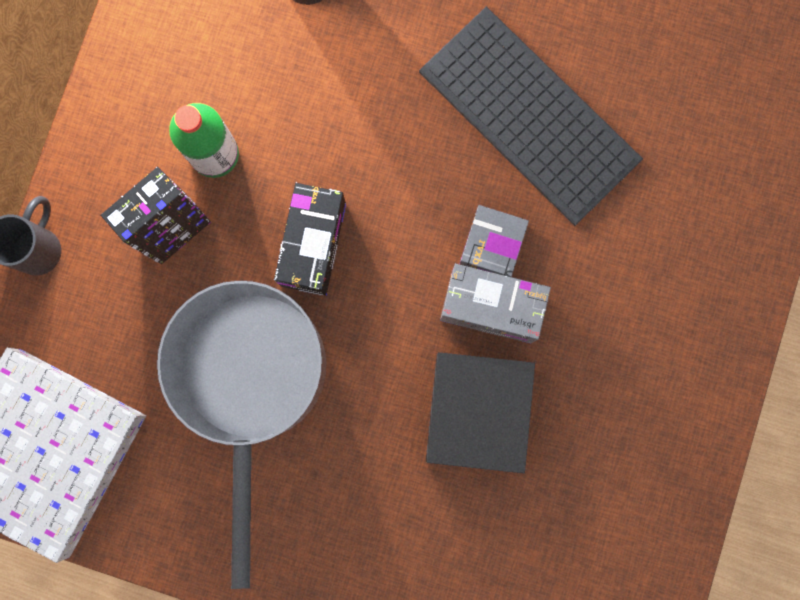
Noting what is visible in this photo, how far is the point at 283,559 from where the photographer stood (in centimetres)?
126.7

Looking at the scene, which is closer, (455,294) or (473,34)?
(455,294)

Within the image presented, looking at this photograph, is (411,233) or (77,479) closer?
(77,479)

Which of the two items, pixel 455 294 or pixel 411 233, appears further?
pixel 411 233

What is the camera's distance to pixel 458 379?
4.055 feet

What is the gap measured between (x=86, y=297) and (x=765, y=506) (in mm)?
1413

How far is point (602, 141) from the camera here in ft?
4.294

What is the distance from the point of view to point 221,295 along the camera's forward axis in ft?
4.100

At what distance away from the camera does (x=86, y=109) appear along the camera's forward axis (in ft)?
4.374

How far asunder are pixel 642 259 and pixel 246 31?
2.060 ft

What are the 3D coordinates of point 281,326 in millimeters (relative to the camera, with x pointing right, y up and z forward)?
(-158, -35, 1296)

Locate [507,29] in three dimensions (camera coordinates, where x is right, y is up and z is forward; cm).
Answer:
(14.7, 37.1, 132.9)

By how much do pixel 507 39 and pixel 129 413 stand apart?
0.708m

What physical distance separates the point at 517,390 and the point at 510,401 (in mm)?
17

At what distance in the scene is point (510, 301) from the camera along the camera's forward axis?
4.023 feet

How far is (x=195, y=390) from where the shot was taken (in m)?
1.287

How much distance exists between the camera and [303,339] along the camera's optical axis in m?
1.294
